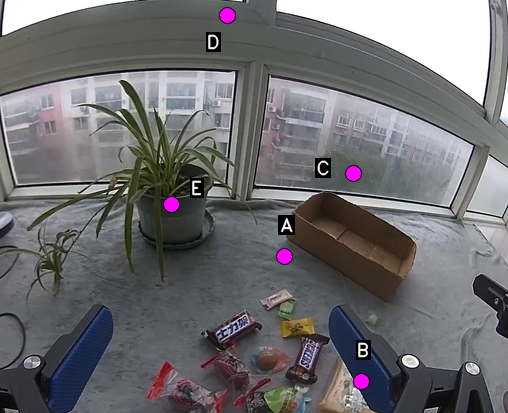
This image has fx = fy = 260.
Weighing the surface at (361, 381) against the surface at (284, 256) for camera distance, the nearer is the surface at (361, 381).
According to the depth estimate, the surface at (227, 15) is 39.2 cm from the camera.
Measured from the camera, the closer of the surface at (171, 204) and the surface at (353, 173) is the surface at (171, 204).
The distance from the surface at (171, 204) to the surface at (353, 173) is 51.7 cm.
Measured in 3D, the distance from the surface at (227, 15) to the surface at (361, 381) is 53.8 cm.
